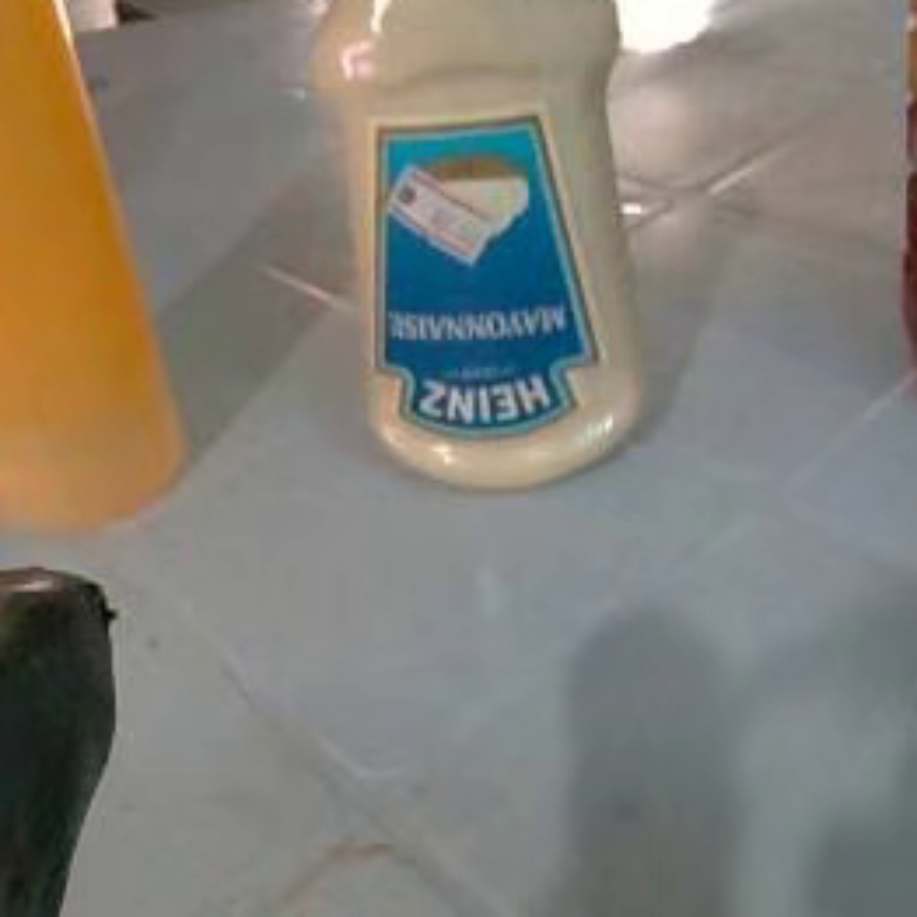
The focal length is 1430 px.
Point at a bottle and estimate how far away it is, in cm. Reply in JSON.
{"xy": [467, 40], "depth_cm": 25.3}
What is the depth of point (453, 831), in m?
0.224
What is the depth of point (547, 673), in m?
0.251
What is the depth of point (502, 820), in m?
0.224
